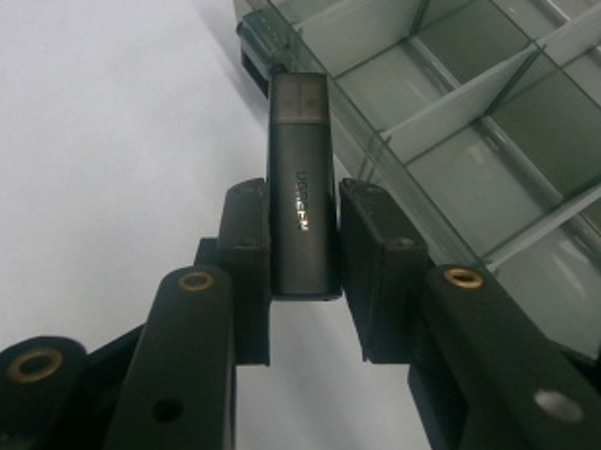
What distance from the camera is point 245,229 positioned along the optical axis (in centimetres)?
8.1

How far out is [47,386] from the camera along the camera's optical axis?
54mm

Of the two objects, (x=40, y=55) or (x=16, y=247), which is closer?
(x=16, y=247)

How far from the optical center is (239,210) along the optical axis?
0.288 ft

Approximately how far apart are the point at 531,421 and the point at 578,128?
0.130 meters

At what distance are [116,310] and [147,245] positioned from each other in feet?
0.086

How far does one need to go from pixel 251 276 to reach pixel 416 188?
0.067 m

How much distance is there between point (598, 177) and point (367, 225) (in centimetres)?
11.1

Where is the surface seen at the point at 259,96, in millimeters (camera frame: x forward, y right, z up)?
(181, -18, 55)

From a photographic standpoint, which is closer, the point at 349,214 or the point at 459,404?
the point at 459,404

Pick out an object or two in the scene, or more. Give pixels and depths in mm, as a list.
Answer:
- USB stick (304, 198): 100 mm

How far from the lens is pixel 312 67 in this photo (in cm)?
14.0

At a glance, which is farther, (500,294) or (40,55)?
(40,55)

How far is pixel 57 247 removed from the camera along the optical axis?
158 millimetres

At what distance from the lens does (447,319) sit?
6.6 centimetres

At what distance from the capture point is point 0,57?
7.20 inches

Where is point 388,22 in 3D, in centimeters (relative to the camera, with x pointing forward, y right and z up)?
(17.0, 3.5, 8.0)

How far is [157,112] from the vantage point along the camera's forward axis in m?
0.177
